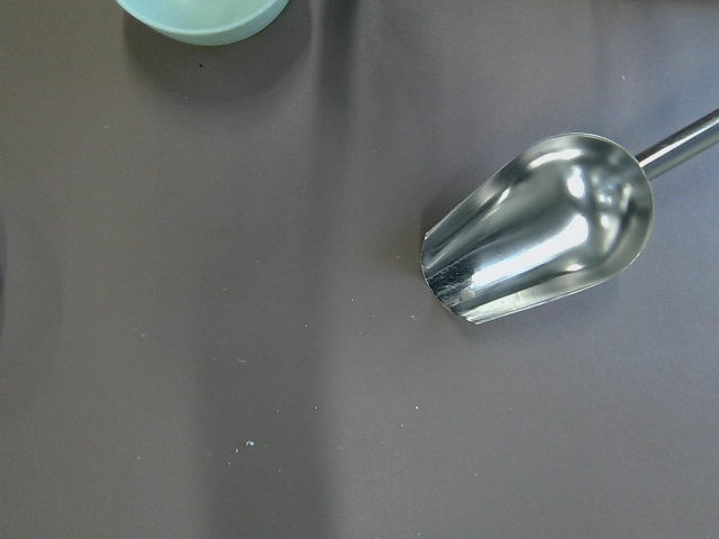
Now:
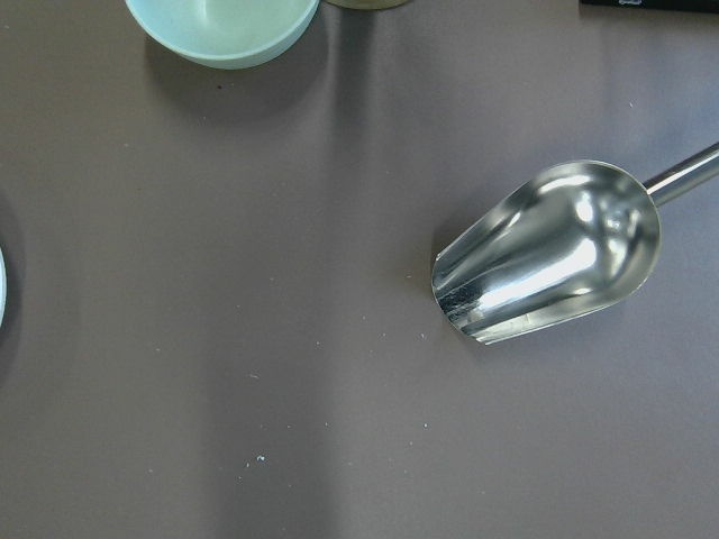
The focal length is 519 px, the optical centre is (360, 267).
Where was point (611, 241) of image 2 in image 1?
[603, 217]
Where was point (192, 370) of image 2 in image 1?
[179, 355]
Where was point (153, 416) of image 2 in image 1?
[140, 402]
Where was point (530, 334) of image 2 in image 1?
[522, 312]
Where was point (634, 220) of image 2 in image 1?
[626, 195]
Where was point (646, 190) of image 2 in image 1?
[638, 163]
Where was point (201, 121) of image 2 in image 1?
[183, 101]
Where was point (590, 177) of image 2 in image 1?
[581, 151]
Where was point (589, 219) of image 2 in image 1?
[580, 195]
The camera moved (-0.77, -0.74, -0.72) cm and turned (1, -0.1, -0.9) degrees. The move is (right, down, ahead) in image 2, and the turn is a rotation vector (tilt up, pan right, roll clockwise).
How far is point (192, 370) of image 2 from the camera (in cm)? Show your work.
In image 1: (179, 355)
Lens distortion: small
Corrected for the turn = (179, 355) rotated by (-1, 0.1, 0.9) degrees = (178, 361)
Parallax in x = 178 - 192 = -14 px
Pixels from centre = 178 - 360 = -182 px
Depth = (focal length * move right - pixels from centre * move ahead) / parallax = (519 * (-0.77) - (-182) * (-0.72)) / (-14) = (-399.63 - 131.04) / (-14) = -530.67 / (-14) = 37.9 cm
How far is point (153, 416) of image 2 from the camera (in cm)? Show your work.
In image 1: (140, 402)
Lens distortion: small
Corrected for the turn = (140, 402) rotated by (-1, 0.1, 0.9) degrees = (138, 408)
Parallax in x = 138 - 153 = -15 px
Pixels from centre = 138 - 360 = -222 px
Depth = (focal length * move right - pixels from centre * move ahead) / parallax = (519 * (-0.77) - (-222) * (-0.72)) / (-15) = (-399.63 - 159.84) / (-15) = -559.47 / (-15) = 37.3 cm
